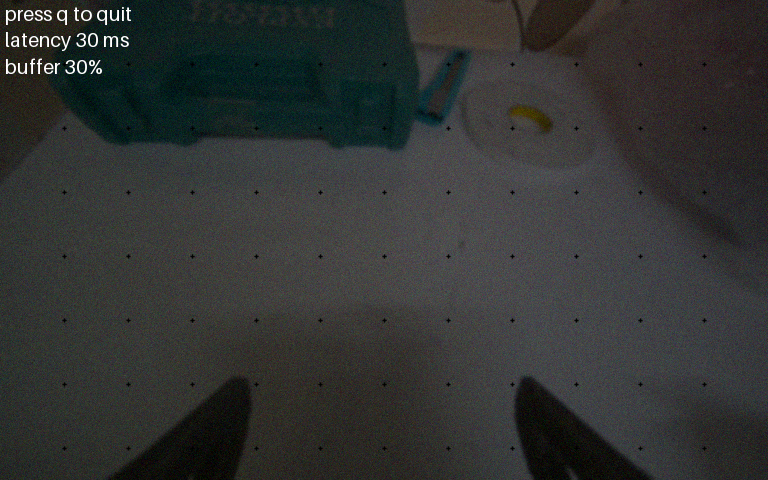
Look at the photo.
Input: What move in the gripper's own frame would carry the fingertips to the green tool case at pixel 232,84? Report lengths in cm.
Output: Left by 11.8 centimetres, up by 9.4 centimetres, forward by 17.6 centimetres
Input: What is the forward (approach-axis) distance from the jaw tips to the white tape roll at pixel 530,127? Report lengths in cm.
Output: ~22.0 centimetres
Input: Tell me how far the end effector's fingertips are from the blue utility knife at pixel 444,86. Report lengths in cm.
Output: ~26.6 centimetres
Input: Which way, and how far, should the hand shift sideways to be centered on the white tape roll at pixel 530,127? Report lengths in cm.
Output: Right by 14.5 centimetres
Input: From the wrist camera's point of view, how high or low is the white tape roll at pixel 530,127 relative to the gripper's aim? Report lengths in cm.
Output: Up by 6.0 centimetres
